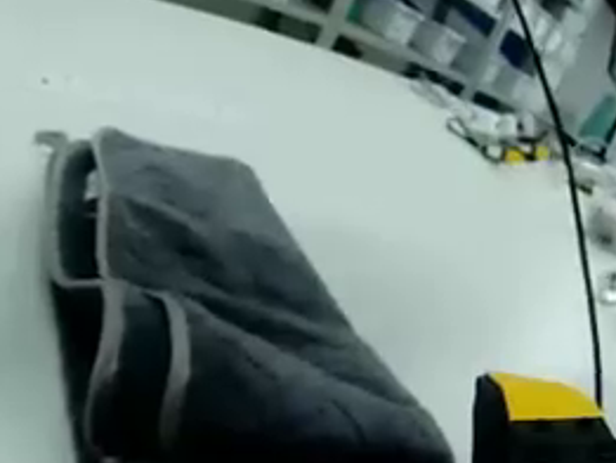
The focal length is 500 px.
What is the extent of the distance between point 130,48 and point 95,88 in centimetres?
19.8

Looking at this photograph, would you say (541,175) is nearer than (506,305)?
No

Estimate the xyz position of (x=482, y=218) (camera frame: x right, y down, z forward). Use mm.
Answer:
(266, -13, 727)

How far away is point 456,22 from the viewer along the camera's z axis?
3806mm

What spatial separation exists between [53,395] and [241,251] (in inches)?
6.40

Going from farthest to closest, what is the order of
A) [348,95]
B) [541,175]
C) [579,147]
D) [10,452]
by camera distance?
[579,147] → [541,175] → [348,95] → [10,452]

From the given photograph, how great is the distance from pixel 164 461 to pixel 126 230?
15.7 centimetres

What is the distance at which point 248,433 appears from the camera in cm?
18.3

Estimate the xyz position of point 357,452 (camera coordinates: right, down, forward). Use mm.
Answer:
(26, 98, 208)

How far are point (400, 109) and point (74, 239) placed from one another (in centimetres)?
92.9

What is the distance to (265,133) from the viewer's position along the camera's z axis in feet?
1.98

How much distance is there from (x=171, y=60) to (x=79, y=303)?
1.776 feet

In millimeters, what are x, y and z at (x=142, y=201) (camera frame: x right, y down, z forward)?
(-110, -19, 322)

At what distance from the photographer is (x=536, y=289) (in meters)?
0.61

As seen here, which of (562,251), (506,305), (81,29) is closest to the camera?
(506,305)

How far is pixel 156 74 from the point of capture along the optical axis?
1.988 ft

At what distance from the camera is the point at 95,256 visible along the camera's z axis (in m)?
0.27

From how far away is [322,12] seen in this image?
8.596 ft

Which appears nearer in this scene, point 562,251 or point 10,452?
point 10,452

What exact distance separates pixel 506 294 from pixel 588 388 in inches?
6.02

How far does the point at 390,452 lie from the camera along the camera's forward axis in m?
0.22

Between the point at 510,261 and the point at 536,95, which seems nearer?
the point at 510,261

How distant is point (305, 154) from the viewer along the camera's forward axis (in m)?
0.60
